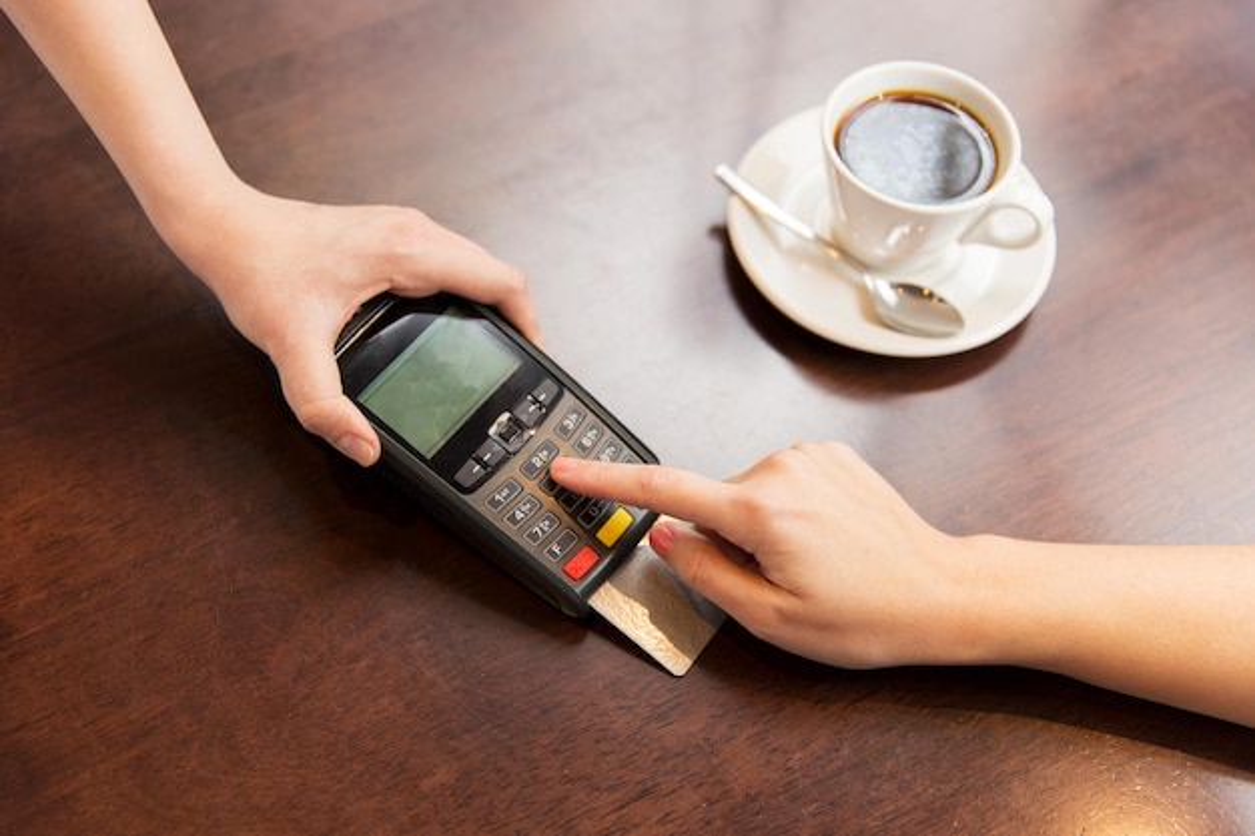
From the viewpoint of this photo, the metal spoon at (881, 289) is 674 mm away.
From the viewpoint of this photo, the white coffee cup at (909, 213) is 632 mm away.
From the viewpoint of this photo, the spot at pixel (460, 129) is 727 mm away.
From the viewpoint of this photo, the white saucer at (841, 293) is 677 mm away.
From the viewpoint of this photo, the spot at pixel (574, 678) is 597 mm away.
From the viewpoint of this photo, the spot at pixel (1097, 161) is 719 mm away.
